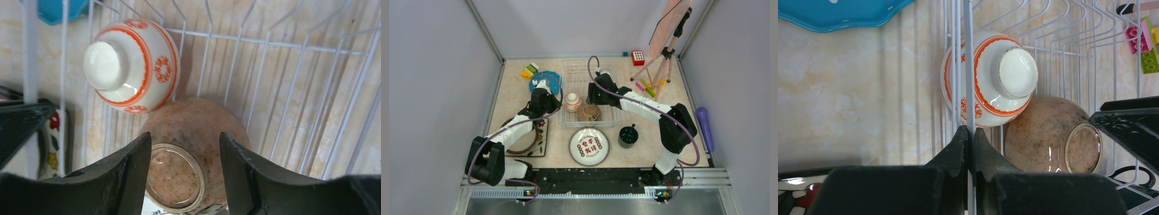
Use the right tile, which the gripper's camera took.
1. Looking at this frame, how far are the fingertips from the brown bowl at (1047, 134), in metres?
0.106 m
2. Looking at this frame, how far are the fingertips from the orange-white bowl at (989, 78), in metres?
0.057 m
